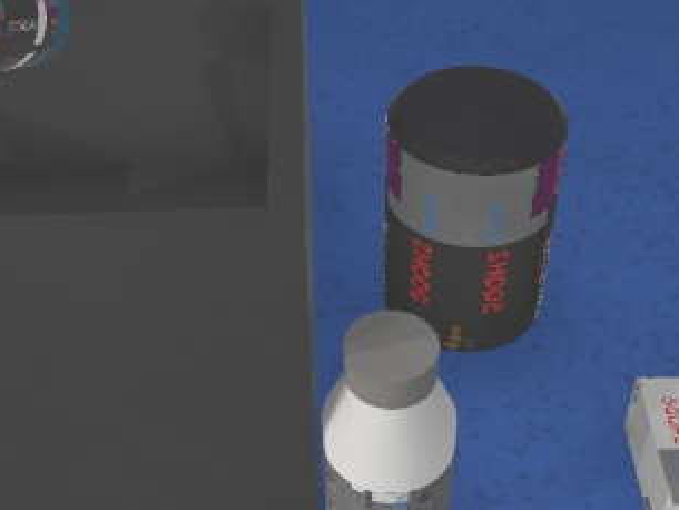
The spot at (85,161) is at a depth of fifty-eight centimetres.
From the lens, the can at (470,203) is about forty-two centimetres away.
The spot at (481,303) has a depth from the camera of forty-six centimetres.
